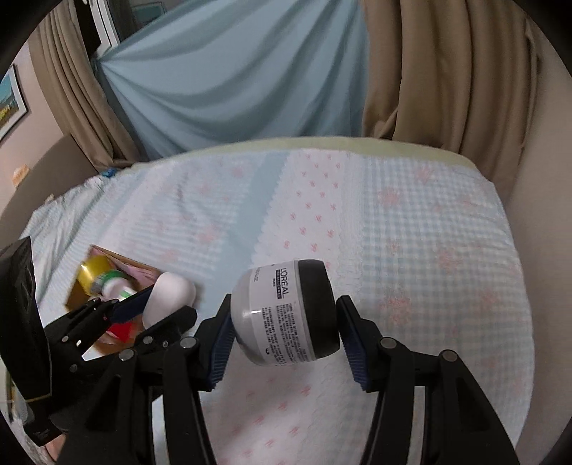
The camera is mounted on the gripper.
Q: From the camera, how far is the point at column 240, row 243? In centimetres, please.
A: From the viewpoint of this photo, the point at column 240, row 243 is 39.5 centimetres away.
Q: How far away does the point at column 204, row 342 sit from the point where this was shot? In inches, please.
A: From the lens, the point at column 204, row 342 is about 3.0 inches away.
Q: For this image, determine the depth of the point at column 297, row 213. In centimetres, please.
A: From the viewpoint of this photo, the point at column 297, row 213 is 40.5 centimetres away.
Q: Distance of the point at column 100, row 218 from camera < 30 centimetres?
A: No.
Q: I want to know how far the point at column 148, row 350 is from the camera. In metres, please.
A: The distance from the camera to the point at column 148, row 350 is 0.098 metres.
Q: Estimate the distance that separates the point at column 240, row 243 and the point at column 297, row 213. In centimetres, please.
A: The point at column 240, row 243 and the point at column 297, row 213 sit about 12.0 centimetres from each other.
